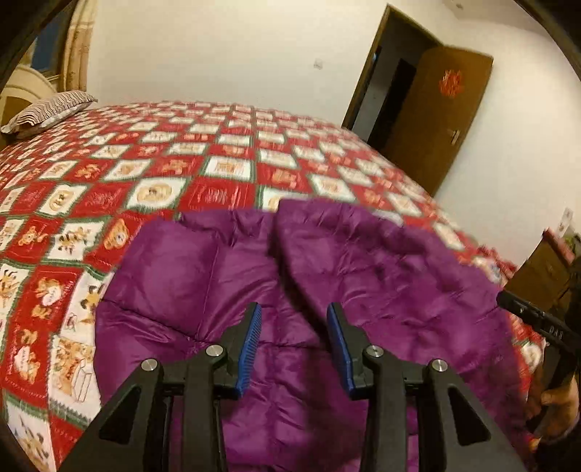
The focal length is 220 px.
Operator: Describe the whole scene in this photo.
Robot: A dark purple garment or cloth lies on a bed with a red and white checked, floral-patterned cover. The jaws of a gripper reach in from the bottom edge, and there are pale walls and a brown door standing open in the background. Part of another black gripper or tool shows at the right edge.
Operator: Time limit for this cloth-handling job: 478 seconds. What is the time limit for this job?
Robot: 478 seconds
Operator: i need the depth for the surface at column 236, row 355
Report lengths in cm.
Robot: 7.2
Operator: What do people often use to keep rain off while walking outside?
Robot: An umbrella
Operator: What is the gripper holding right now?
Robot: Nothing that can be seen.
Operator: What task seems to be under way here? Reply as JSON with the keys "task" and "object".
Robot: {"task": "handling or folding a piece of cloth on a bed", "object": "dark purple garment or cloth"}
